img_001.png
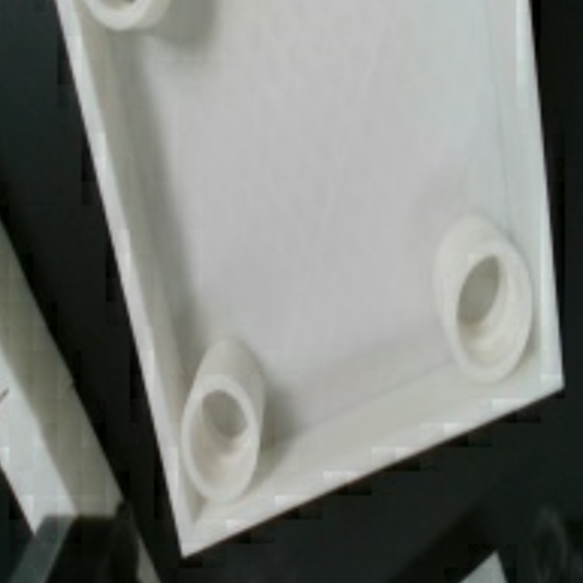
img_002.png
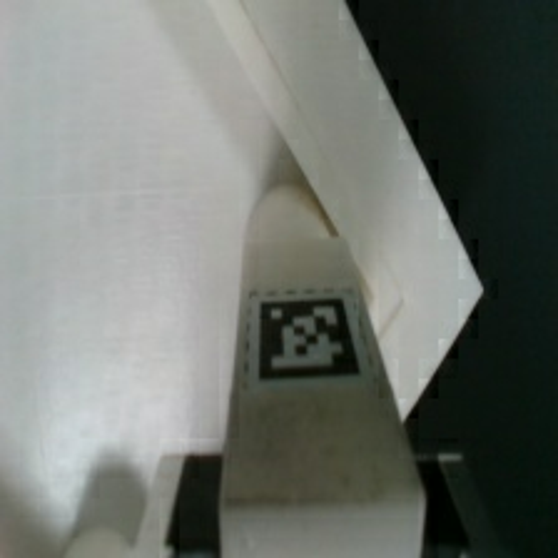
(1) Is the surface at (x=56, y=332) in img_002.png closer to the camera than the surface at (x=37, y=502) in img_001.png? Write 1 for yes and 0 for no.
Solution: 1
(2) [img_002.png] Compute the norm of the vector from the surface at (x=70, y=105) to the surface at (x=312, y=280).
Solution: 9 cm
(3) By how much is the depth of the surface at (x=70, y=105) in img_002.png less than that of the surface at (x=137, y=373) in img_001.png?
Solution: 10 cm
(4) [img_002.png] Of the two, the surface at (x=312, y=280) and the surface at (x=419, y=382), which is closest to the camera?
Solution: the surface at (x=312, y=280)
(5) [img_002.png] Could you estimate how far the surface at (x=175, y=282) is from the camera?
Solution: 15 cm
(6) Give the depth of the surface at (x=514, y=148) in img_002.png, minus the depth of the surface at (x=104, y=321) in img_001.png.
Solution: -7 cm
